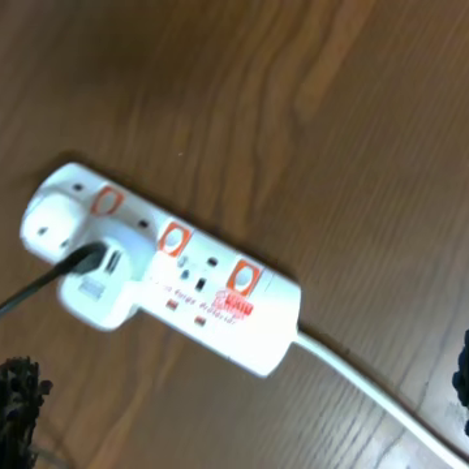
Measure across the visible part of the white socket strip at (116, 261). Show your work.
Physical span ≈ 20.1 cm
Edge pixels: (26, 212), (284, 353)
Apparent span = √((284 − 26)² + (353 − 212)²) = 294 px
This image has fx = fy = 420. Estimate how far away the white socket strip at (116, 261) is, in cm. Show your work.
Distance from the camera = focal length × physical span ÷ apparent span = 420 × 20.1 ÷ 294 = 28.7 cm
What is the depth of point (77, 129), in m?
0.319
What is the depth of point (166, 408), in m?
0.319
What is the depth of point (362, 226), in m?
0.291
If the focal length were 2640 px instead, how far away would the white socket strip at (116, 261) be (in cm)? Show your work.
Distance from the camera = focal length × physical span ÷ apparent span = 2640 × 20.1 ÷ 294 = 180.5 cm
